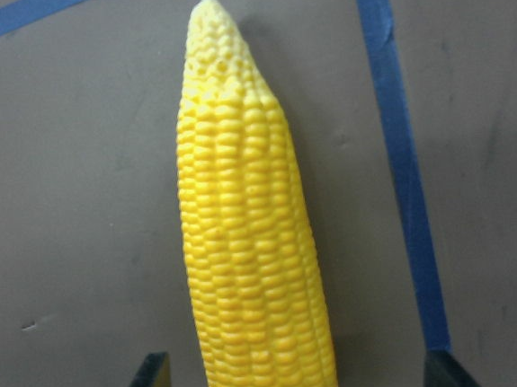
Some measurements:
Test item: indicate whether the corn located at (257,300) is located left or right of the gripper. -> left
